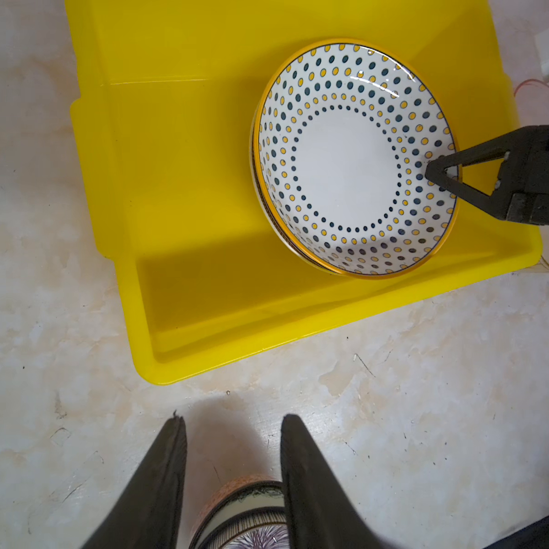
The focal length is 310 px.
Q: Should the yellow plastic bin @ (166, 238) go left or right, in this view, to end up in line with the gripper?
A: Right
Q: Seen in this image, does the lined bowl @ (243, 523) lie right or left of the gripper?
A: Right
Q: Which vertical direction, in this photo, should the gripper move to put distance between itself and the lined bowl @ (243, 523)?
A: Up
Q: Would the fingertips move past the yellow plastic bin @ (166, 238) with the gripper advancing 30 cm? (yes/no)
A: Yes
